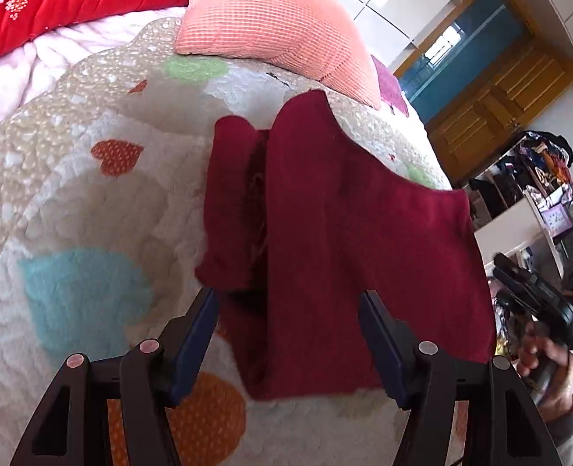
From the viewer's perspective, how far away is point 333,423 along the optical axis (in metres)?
0.159

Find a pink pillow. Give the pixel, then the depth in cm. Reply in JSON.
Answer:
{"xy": [272, 17], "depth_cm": 29.0}

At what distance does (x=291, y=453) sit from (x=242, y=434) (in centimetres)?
3.7

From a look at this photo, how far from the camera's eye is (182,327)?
0.084 m

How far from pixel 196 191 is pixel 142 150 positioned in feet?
0.206

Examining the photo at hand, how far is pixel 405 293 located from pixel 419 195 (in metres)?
0.142

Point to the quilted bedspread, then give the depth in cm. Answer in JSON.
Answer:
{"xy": [71, 206], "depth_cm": 14.4}

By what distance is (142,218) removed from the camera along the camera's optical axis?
0.172m

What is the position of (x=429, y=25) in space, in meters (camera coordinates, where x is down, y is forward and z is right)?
(-1.905, 1.672, 1.323)

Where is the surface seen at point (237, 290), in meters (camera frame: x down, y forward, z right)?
(0.035, 0.162, -0.030)

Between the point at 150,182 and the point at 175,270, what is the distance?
0.075 m

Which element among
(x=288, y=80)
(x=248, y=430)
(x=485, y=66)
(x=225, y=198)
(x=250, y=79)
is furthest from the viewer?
(x=485, y=66)

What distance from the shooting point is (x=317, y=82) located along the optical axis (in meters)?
0.437

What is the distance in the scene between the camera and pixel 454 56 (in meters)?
2.072

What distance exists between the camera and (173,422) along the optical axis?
0.376 ft

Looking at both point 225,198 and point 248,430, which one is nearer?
point 248,430

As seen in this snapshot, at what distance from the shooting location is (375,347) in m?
0.088

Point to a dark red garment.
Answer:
(356, 250)

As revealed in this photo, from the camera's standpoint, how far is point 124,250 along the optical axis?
15.4 cm

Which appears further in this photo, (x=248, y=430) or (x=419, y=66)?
(x=419, y=66)
